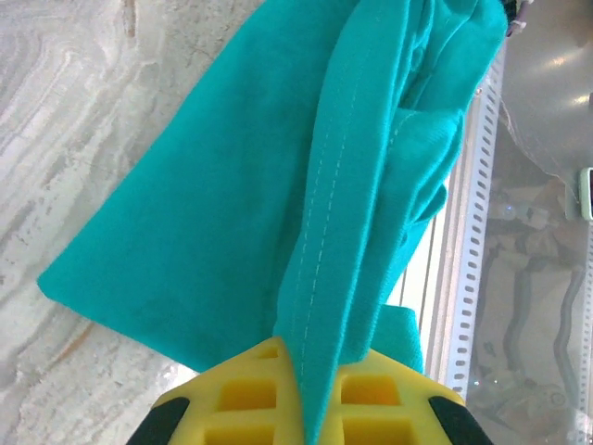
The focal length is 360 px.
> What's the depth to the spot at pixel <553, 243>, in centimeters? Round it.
It's roughly 46 cm from the lens.
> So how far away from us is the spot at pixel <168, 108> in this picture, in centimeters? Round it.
The camera is 16 cm from the spot at pixel <168, 108>.
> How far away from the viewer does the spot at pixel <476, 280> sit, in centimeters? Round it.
Maybe 33 cm.
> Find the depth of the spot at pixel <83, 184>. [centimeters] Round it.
14 cm or so.
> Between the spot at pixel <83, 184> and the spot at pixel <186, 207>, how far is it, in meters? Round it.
Straight line: 0.04 m.
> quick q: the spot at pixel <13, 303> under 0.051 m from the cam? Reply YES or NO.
NO
